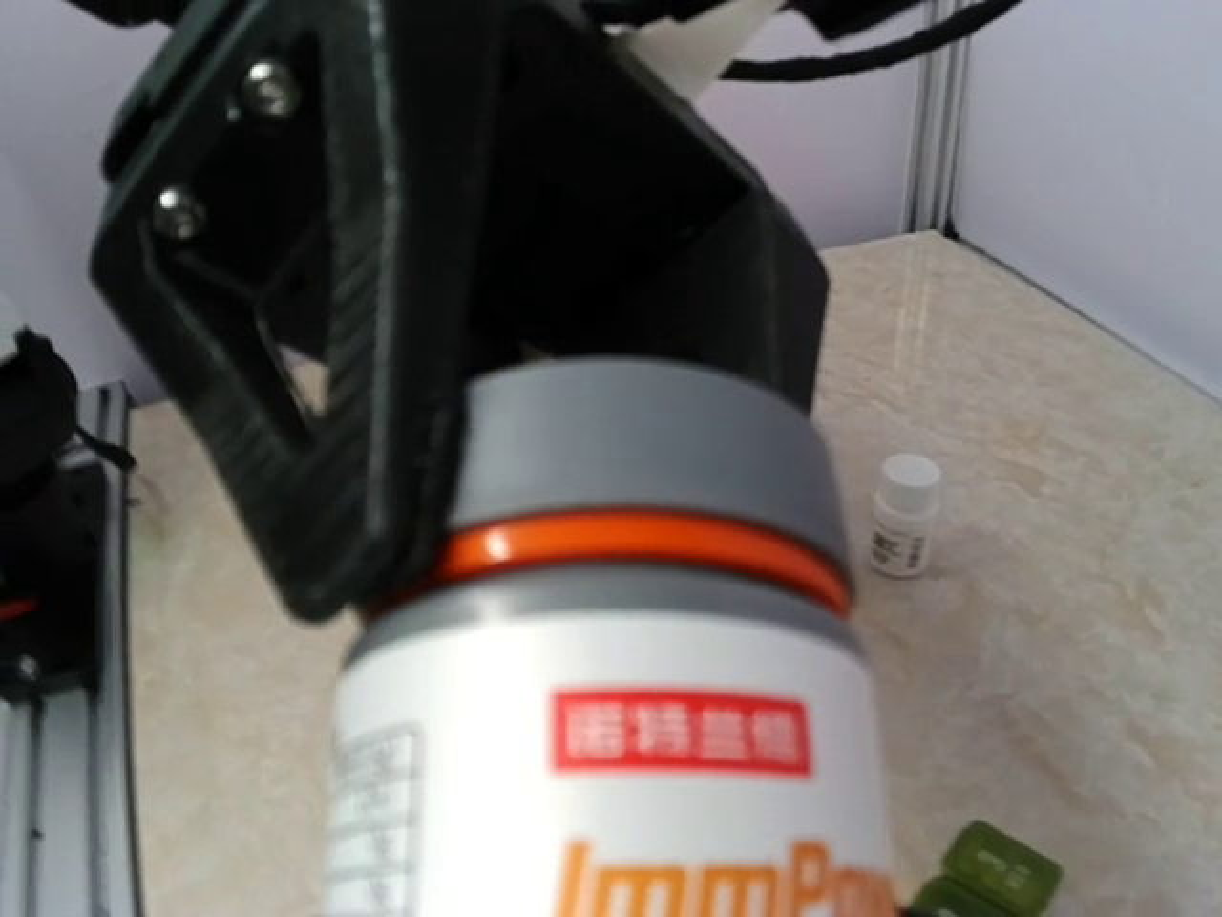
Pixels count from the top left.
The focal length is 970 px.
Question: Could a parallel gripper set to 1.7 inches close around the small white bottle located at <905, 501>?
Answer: yes

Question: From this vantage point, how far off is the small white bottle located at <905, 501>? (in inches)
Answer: 18.5 inches

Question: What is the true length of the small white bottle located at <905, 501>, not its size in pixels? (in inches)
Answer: 2.6 inches

